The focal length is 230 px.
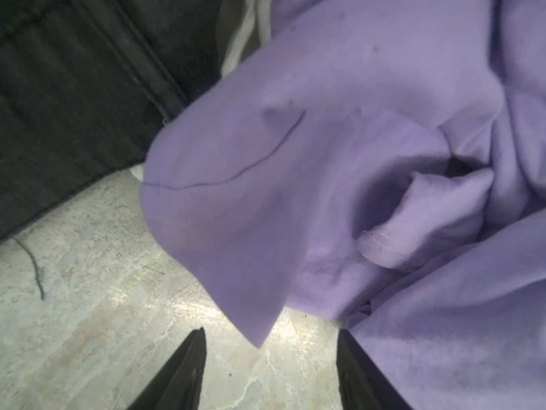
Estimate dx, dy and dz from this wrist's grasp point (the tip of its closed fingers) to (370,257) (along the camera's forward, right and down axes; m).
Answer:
(0.046, 0.061, -0.023)

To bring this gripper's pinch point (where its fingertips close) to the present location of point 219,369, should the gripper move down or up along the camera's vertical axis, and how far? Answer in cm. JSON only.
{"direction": "down", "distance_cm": 4.7}

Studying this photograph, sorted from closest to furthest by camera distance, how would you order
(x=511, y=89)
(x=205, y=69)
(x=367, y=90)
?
1. (x=367, y=90)
2. (x=205, y=69)
3. (x=511, y=89)

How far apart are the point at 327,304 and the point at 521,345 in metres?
0.08

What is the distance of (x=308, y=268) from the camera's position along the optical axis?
14.4cm

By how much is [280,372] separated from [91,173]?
16.0cm

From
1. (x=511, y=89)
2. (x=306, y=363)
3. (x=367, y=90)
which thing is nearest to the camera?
(x=367, y=90)

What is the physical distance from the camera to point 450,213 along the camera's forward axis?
4.99 inches

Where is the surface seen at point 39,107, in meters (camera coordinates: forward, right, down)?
(0.083, -0.085, -0.033)

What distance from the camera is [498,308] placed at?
0.10m

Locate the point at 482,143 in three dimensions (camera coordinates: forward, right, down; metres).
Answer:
(0.125, 0.112, -0.031)

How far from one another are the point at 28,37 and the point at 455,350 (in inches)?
7.86

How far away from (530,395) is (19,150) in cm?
22.5

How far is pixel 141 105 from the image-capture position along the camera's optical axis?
8.3cm

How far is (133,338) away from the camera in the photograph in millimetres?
131

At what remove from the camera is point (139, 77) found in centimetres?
7.5

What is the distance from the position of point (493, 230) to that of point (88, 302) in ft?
0.80

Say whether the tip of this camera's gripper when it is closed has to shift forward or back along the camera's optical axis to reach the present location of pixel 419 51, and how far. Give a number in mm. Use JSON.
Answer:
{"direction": "back", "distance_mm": 33}

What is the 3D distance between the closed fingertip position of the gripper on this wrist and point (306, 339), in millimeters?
77

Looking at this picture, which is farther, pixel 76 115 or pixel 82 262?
pixel 82 262

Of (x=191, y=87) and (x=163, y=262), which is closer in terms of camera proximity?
(x=191, y=87)

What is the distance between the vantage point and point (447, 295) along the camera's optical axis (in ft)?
0.38

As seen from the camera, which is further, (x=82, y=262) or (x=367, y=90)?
(x=82, y=262)

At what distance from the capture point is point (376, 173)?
5.08 inches

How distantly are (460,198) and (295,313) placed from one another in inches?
4.51

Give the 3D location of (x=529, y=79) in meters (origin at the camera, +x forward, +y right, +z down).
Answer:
(0.100, 0.109, -0.050)

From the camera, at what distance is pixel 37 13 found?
0.224ft
